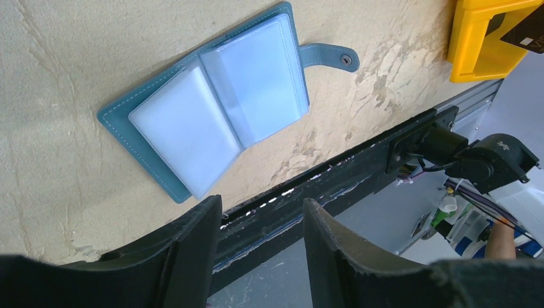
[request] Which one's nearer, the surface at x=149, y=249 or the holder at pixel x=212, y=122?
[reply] the surface at x=149, y=249
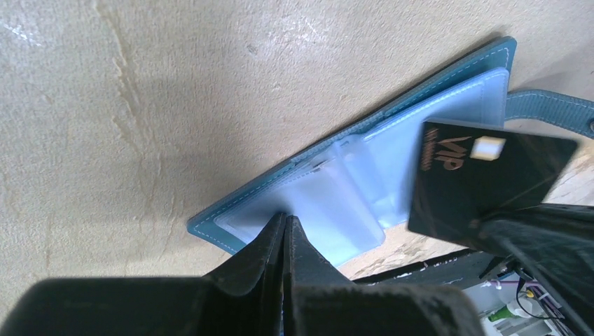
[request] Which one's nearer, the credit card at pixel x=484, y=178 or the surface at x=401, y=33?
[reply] the surface at x=401, y=33
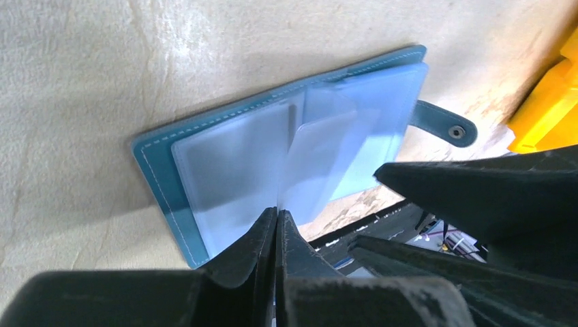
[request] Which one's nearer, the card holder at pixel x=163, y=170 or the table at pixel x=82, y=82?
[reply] the table
